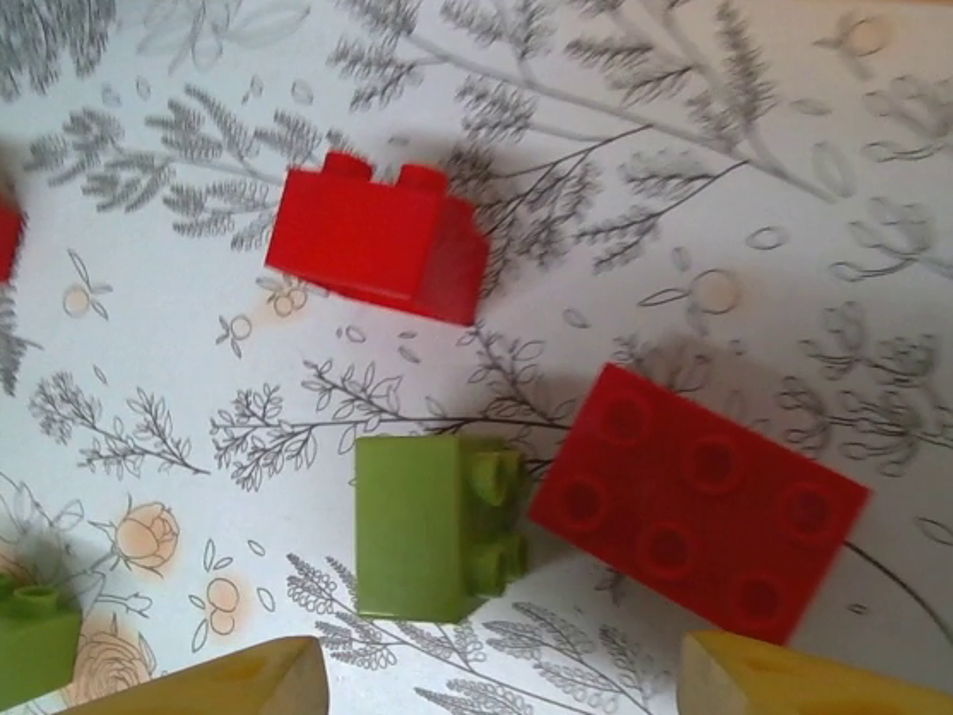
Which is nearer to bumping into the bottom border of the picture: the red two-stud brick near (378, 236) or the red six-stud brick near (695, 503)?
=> the red six-stud brick
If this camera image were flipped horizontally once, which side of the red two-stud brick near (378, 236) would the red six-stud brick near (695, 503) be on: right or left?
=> left
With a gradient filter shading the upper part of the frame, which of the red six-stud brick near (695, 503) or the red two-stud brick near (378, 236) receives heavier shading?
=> the red two-stud brick
